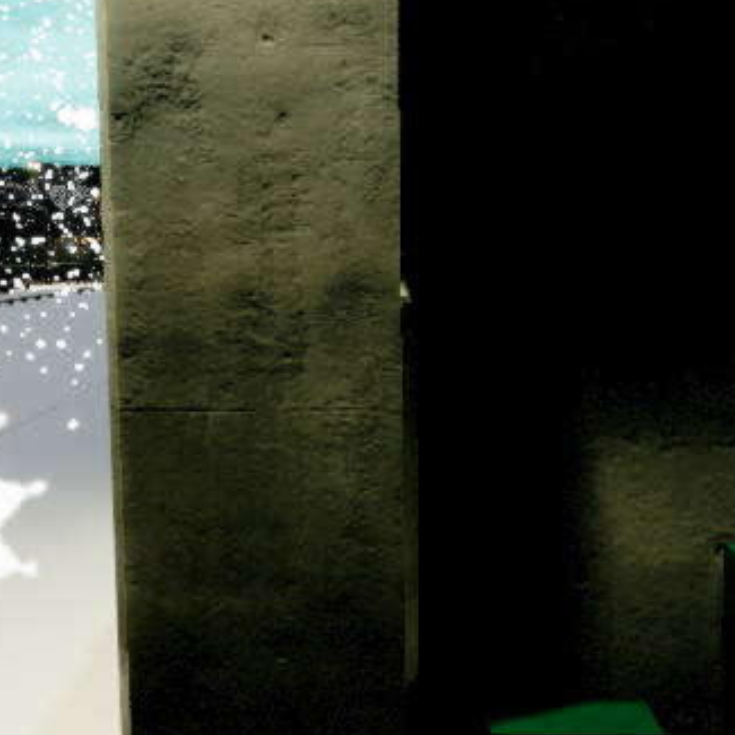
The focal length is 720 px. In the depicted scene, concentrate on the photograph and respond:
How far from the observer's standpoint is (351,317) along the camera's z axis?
7.43 ft

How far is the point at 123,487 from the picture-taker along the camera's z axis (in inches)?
92.7

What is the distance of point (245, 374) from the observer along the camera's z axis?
2.29m

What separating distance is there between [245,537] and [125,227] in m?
1.06

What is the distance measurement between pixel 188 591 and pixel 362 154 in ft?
4.94

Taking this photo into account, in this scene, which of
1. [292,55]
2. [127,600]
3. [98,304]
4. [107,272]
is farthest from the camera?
[98,304]

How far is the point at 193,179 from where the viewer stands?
2187 millimetres

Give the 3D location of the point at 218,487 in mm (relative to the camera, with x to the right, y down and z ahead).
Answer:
(-487, 371, 2356)

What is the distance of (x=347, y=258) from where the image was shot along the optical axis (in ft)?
7.32

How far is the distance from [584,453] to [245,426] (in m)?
1.16

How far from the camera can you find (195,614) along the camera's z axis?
7.97 feet

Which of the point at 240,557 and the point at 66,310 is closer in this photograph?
the point at 240,557

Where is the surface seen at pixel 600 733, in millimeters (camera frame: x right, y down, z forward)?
(750, 1177, 2535)

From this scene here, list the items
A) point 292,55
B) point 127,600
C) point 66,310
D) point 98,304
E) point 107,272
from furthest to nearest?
1. point 98,304
2. point 66,310
3. point 127,600
4. point 107,272
5. point 292,55

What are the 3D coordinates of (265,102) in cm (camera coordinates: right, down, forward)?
(-32, -82, 215)

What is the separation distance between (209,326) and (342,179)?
623mm

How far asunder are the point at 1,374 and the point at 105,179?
60.7 feet

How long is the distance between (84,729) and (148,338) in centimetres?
341

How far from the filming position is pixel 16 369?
19184 millimetres

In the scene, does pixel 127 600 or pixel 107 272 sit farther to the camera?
pixel 127 600

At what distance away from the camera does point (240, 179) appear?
2.19 m

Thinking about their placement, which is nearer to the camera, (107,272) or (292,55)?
(292,55)

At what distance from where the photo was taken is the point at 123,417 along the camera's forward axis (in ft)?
7.60
